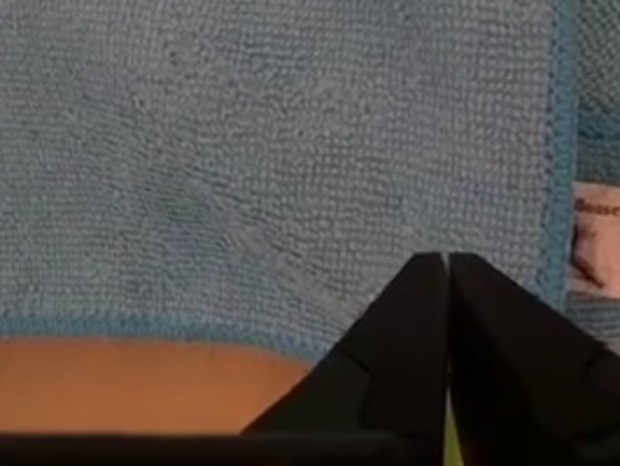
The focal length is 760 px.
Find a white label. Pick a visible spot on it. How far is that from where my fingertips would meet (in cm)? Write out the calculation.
Where the fingertips would meet: pixel (457, 297), depth ≈ 11.0 cm
White label: pixel (616, 241), depth ≈ 13.8 cm
Forward = object depth − fingertip depth = 13.8 − 11.0 = 2.8 cm
Right of the fingertips ≈ 3.2 cm
Down from the fingertips ≈ -0.5 cm
Distance = √(forward² + right² + down²) = √(2.8² + 3.2² + (-0.5)²) = 4.3 cm
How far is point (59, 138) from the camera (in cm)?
16.5
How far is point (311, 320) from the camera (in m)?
0.161
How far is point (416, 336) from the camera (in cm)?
7.7
